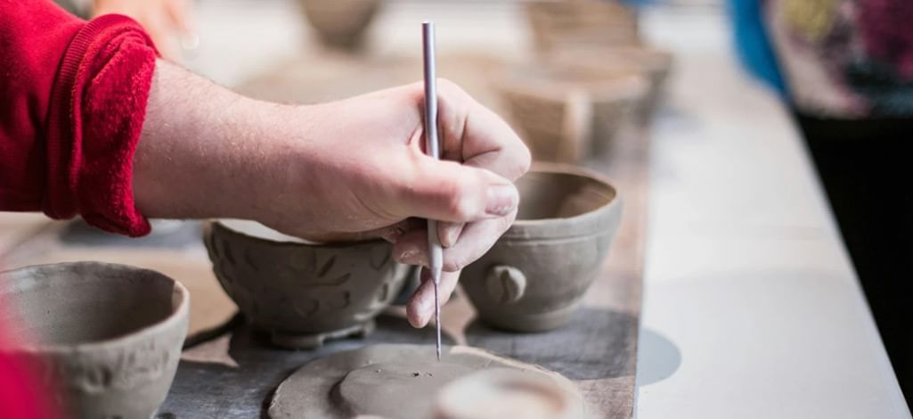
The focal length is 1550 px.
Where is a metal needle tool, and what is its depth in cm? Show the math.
Location: (433, 151)
Opposite edges: (427, 22), (438, 358)
Size in pixels = sqrt((438 - 427)^2 + (358 - 22)^2) = 336 px
Real size: about 15.4 cm
Distance from the camera = focal length * real size / size in pixels = 1550 * 15.4 / 336 = 71.0 cm
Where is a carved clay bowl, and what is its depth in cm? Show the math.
Location: (302, 282)
Opposite edges: (209, 257), (392, 300)
Size in pixels = sqrt((392 - 209)^2 + (300 - 257)^2) = 188 px
Real size: about 9.4 cm
Distance from the camera = focal length * real size / size in pixels = 1550 * 9.4 / 188 = 77.5 cm
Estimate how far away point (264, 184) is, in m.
0.721
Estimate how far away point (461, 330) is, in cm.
82.7
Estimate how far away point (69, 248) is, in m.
0.953
